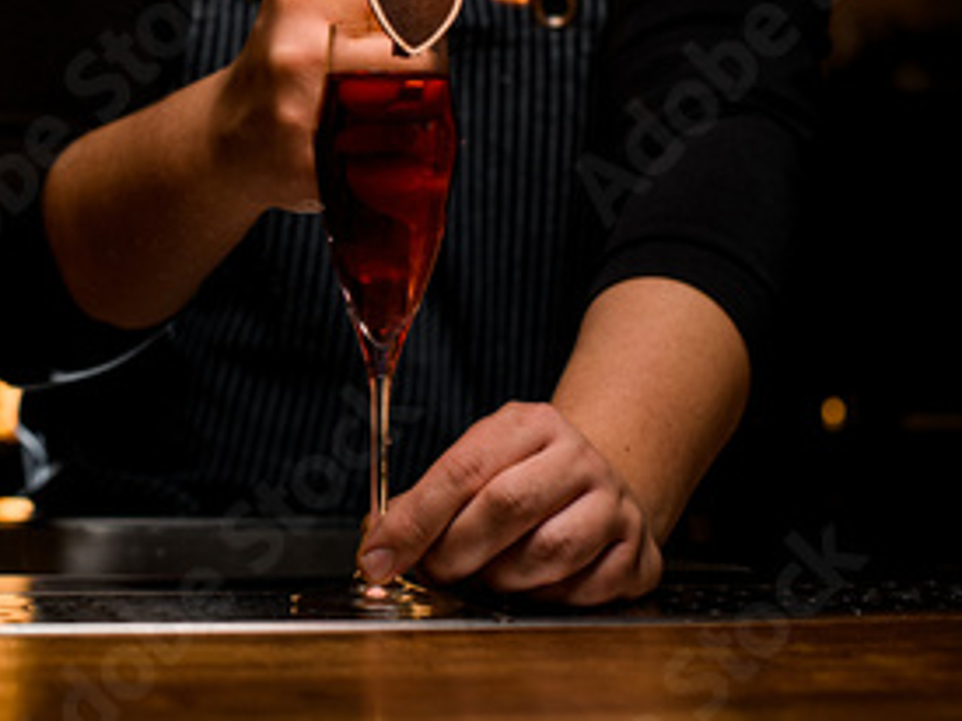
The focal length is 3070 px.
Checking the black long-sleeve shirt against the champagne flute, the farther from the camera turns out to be the black long-sleeve shirt.
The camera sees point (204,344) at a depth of 1.45 m.
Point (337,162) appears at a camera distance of 1.06 m.
